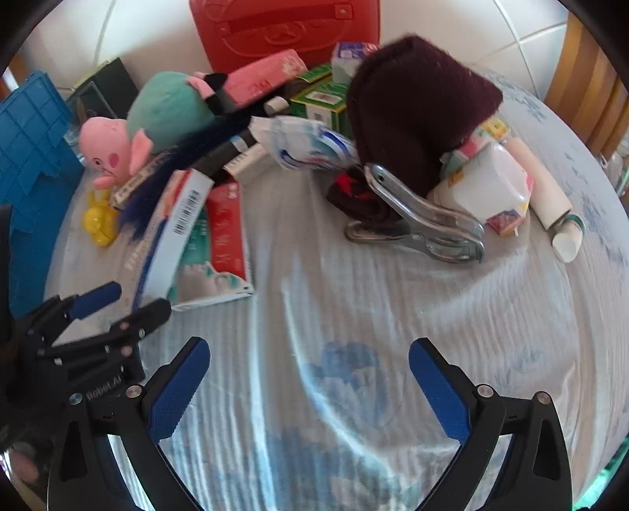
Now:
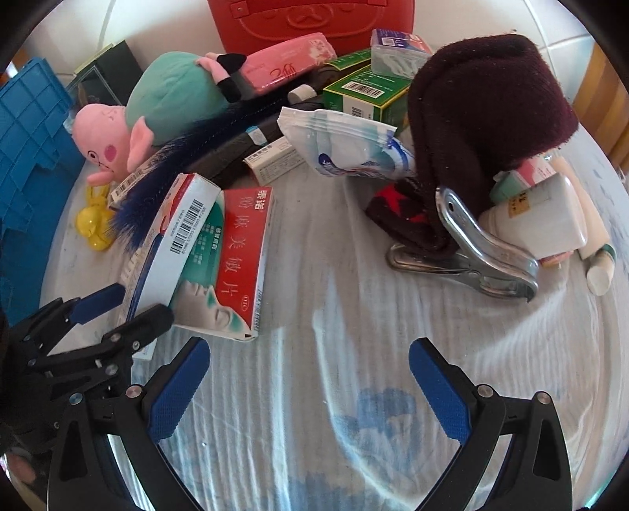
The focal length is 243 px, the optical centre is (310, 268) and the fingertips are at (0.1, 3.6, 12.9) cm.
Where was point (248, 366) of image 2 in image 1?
[230, 328]
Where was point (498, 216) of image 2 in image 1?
[440, 188]
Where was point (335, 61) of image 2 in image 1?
[305, 75]
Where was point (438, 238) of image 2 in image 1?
[381, 209]
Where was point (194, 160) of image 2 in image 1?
[187, 166]
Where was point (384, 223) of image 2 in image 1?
[340, 204]
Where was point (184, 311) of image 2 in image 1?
[187, 286]
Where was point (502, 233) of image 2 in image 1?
[443, 201]
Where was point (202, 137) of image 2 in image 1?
[193, 146]
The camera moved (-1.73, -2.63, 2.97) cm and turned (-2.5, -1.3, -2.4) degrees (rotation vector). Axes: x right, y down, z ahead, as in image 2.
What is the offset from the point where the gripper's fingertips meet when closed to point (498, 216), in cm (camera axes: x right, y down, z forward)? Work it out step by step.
In image 1: (440, 188)
Lens distortion: too large to triangulate
Depth by eye ~ 11.2 cm
Right of the camera ~ 11.3 cm
Down from the camera ~ -3.1 cm
Offset = (right, down, depth) - fingertips = (11.3, -3.1, 11.2) - (0.1, 3.6, 12.9) = (11.2, -6.7, -1.7) cm
Between the fingers? no
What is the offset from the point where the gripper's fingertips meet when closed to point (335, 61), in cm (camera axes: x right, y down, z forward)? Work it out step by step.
In image 1: (305, 75)
Lens distortion: too large to triangulate
Depth by eye ~ 18.0 cm
Right of the camera ~ 2.5 cm
Down from the camera ~ -21.1 cm
Offset = (right, down, depth) - fingertips = (2.5, -21.1, 18.0) - (0.1, 3.6, 12.9) = (2.4, -24.7, 5.1) cm
Between the fingers? no
